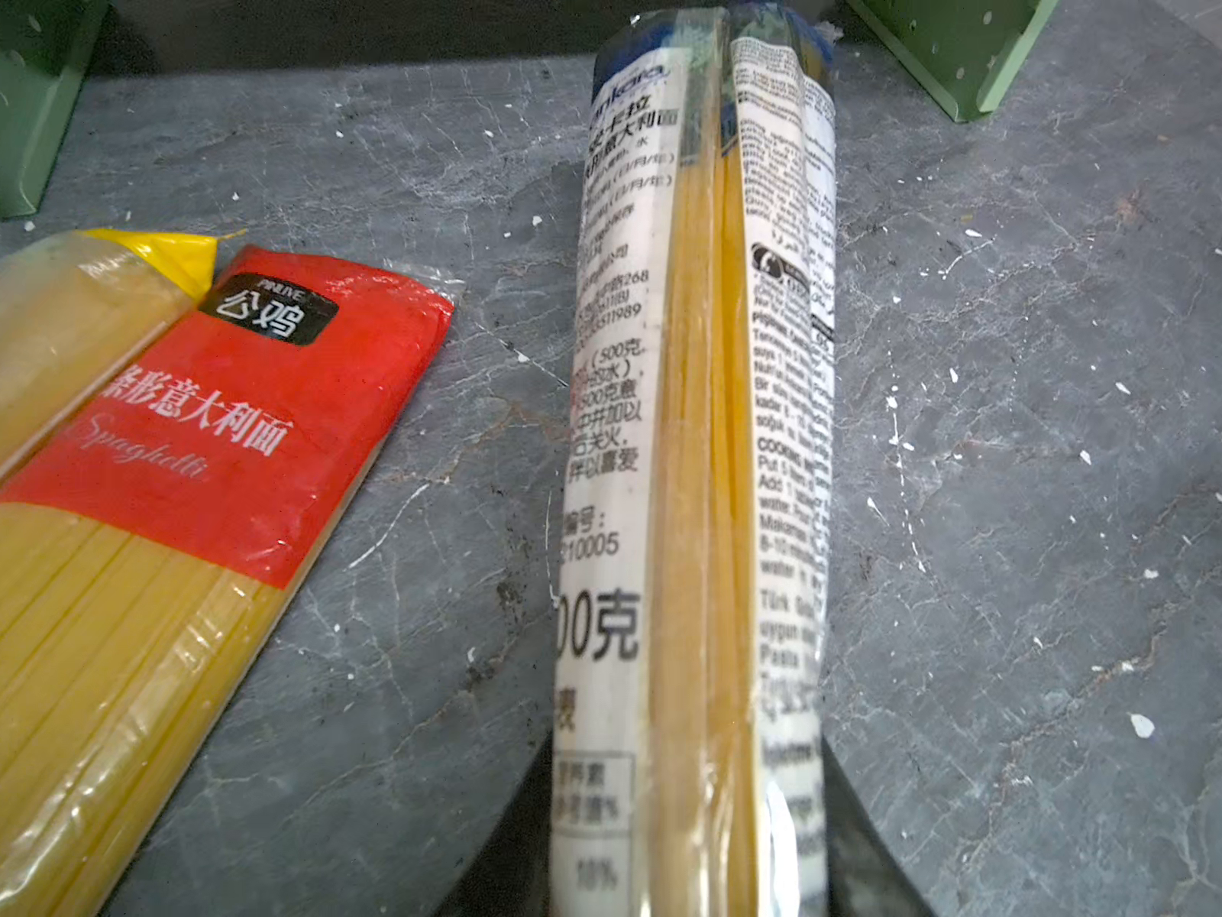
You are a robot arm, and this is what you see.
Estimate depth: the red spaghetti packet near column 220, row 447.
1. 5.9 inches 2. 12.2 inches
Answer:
1
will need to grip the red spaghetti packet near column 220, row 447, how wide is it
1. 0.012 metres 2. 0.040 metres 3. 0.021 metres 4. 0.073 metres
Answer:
4
